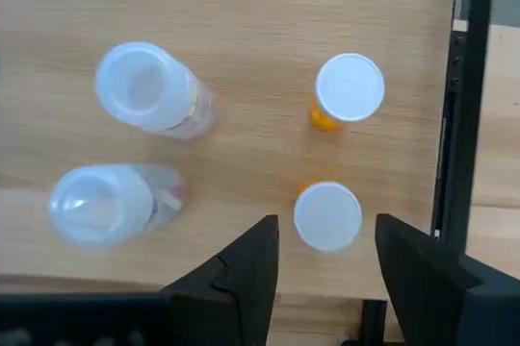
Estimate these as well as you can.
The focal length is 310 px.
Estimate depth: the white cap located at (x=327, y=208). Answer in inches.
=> 4.7 in
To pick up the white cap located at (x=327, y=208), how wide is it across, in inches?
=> 1.0 in
